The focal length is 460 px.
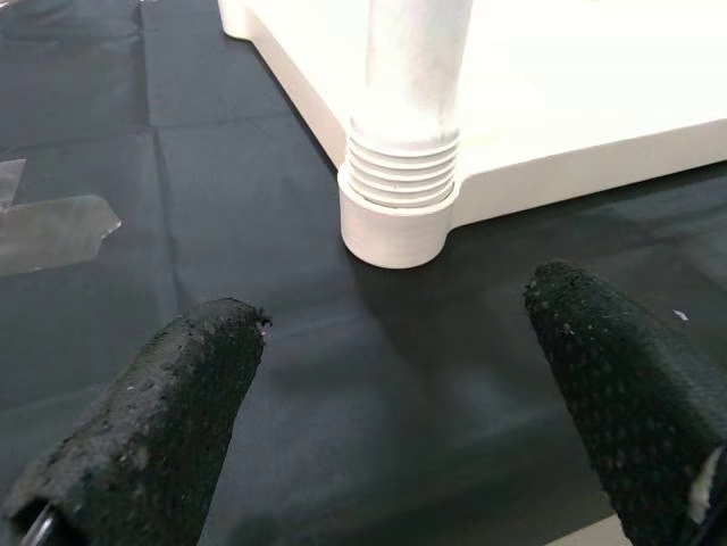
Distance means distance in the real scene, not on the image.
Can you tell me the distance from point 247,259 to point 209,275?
0.77 inches

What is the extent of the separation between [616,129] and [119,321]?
26.5cm

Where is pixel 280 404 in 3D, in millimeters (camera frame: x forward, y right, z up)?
(173, -33, -49)

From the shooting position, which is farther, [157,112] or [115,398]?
[157,112]

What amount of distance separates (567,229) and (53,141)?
32.2cm

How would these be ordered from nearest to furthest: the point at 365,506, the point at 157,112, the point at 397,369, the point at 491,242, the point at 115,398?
1. the point at 115,398
2. the point at 365,506
3. the point at 397,369
4. the point at 491,242
5. the point at 157,112

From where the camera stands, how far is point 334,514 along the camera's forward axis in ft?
0.487

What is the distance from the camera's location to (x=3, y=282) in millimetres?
207

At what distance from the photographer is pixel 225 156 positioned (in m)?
0.295

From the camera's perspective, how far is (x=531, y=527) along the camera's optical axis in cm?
17.4

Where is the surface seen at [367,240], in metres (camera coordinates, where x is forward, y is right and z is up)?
(0.209, -0.001, 0.015)

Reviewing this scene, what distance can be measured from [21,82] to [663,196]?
1.521ft

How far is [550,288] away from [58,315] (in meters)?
0.199

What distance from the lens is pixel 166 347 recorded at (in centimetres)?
7.2

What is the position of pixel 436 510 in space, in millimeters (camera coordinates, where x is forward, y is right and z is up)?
(157, 23, -81)

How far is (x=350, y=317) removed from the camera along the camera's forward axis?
0.670ft

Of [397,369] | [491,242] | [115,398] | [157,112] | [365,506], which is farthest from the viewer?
[157,112]

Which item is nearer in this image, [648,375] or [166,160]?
[648,375]

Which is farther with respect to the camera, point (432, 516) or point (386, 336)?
point (386, 336)

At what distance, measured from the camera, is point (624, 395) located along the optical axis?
0.070 metres

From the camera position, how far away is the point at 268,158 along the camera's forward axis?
11.63 inches

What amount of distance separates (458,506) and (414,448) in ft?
0.080

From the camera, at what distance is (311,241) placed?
240 mm
